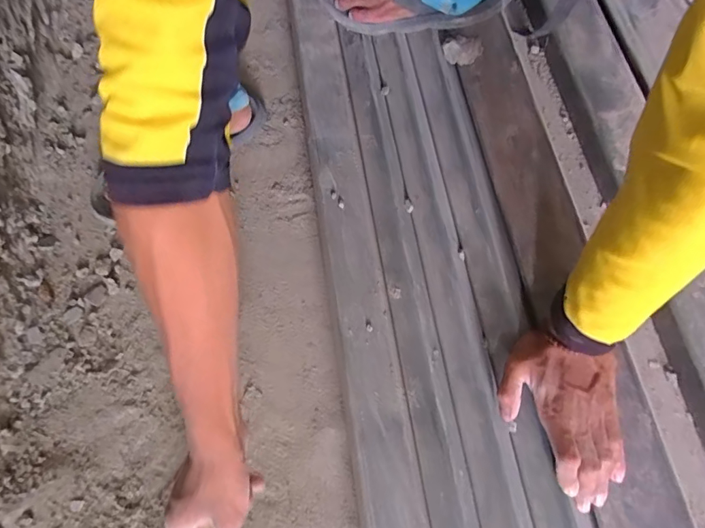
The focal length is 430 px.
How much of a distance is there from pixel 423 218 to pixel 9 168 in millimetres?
532

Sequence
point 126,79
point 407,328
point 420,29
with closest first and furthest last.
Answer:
point 126,79 < point 407,328 < point 420,29

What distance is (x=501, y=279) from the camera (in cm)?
49.2

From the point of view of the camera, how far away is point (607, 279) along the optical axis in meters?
0.345

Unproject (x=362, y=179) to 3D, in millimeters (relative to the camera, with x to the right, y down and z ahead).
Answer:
(13, -112, 579)

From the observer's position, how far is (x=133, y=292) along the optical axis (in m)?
0.575

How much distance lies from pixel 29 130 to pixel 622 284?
743mm

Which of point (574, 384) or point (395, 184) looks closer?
point (574, 384)

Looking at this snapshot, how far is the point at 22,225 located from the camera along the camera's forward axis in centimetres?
57.3

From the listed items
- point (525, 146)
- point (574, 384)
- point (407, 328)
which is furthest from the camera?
point (525, 146)

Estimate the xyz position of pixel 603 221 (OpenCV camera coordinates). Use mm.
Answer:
(201, -34, 347)

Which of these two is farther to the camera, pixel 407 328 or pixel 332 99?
pixel 332 99

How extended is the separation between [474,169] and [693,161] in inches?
12.44

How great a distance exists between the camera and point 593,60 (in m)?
0.577

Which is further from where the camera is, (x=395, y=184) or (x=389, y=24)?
(x=389, y=24)

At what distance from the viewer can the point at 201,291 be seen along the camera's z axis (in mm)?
315

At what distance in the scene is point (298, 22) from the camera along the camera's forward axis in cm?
63.4

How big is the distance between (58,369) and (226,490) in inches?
12.44

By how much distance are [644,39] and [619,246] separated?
453mm

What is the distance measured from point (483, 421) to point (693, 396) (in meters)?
0.215

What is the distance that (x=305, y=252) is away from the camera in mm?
605

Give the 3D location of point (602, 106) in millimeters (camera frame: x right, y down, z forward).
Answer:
(318, -200, 552)

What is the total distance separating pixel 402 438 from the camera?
1.551 ft
